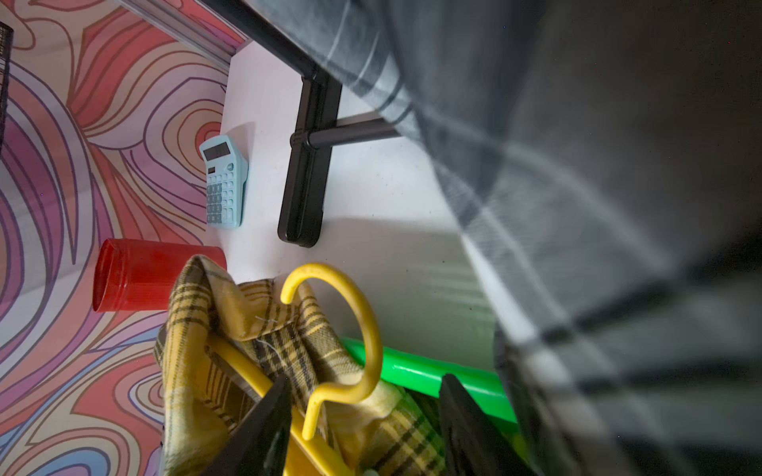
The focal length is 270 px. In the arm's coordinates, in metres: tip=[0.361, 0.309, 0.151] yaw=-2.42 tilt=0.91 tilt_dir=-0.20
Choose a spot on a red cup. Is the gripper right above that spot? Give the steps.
Red cup: at (139, 280)
Spot straight below the gripper: (441, 364)
Error right in the picture ≈ -0.427 m
Error up in the picture ≈ 0.052 m
Picture right, in the arm's axes = (cos(yaw), sin(yaw)) = (cos(-2.42), sin(-2.42)) = (-0.751, -0.661)
Picture up, in the arm's axes = (-sin(yaw), cos(yaw)) = (0.661, -0.751)
Move = error right · picture right + error up · picture up = -0.427 · (-0.751, -0.661) + 0.052 · (0.661, -0.751) = (0.355, 0.243) m
Target = tip + move = (0.361, 0.309) + (0.355, 0.243) = (0.716, 0.552) m
Distance to move = √(0.355² + 0.243²) = 0.430 m
Lined up (within 0.02 m)? 0.430 ≥ 0.02, so no
